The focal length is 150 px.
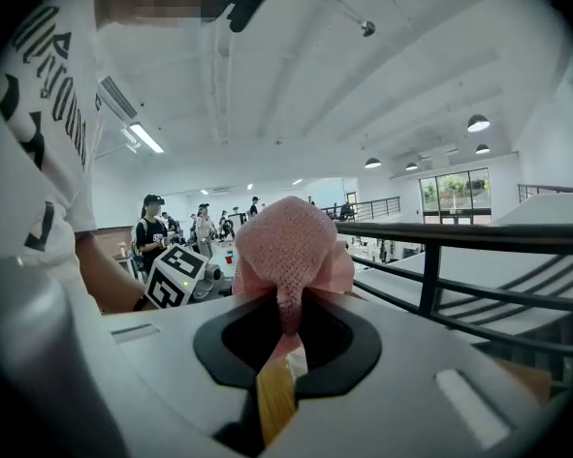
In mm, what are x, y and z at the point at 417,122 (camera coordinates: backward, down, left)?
(-2883, -3298, -4132)

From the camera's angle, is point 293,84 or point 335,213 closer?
point 293,84

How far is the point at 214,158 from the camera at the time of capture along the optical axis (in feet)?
12.262

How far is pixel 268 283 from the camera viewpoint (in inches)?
3.99

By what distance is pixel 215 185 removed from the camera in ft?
13.190

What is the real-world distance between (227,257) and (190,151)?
12.811ft

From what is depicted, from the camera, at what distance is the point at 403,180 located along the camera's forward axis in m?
5.310

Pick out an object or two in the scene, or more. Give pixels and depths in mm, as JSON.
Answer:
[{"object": "cloth", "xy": [289, 250], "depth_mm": 99}]

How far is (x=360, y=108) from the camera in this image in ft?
9.359

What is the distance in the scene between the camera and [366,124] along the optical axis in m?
3.391

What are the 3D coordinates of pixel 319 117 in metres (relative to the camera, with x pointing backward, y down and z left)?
(-3.274, -3.032, -0.876)

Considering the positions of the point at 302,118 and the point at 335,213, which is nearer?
the point at 302,118

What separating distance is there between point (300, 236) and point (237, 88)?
129.63 inches

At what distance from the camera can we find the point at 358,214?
563.9 centimetres

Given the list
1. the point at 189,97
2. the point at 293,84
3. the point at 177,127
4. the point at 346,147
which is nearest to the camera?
the point at 189,97

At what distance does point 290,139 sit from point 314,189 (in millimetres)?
2172

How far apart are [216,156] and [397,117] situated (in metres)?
5.532

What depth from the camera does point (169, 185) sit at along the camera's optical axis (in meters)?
3.493
